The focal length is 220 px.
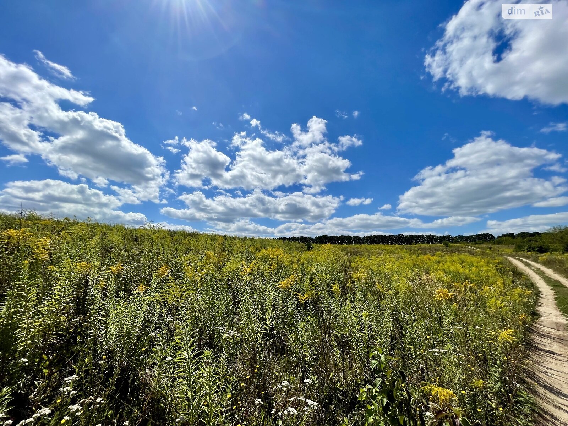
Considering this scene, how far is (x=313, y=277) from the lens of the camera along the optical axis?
891cm

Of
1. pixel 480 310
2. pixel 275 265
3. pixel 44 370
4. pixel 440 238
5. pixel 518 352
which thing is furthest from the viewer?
pixel 440 238

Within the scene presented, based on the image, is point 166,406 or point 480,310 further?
point 480,310

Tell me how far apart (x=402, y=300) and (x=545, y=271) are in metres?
24.3

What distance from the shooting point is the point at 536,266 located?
22641mm

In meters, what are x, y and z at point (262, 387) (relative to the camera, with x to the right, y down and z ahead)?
(-0.35, 2.89, 3.57)

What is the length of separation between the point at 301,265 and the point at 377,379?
9586mm

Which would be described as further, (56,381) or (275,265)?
(275,265)

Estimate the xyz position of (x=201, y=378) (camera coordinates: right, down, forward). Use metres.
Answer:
(-1.20, 2.41, 3.15)

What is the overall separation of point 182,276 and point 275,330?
403 centimetres

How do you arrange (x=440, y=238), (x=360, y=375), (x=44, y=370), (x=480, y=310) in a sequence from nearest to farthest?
1. (x=44, y=370)
2. (x=360, y=375)
3. (x=480, y=310)
4. (x=440, y=238)

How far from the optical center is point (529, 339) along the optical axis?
6895 mm

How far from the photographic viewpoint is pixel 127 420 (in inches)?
106

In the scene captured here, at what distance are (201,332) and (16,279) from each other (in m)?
3.08

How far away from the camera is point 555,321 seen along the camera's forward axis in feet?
28.2

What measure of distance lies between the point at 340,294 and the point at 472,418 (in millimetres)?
5056

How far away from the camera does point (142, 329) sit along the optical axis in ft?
13.8

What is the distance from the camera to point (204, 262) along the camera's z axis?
8328mm

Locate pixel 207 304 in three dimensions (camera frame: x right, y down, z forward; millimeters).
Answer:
(-1768, 2121, 4992)

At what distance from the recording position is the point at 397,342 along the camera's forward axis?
5.23 m

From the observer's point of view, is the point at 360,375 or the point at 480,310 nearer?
the point at 360,375

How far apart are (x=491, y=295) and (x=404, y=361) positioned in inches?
267

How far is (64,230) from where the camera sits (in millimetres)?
9156
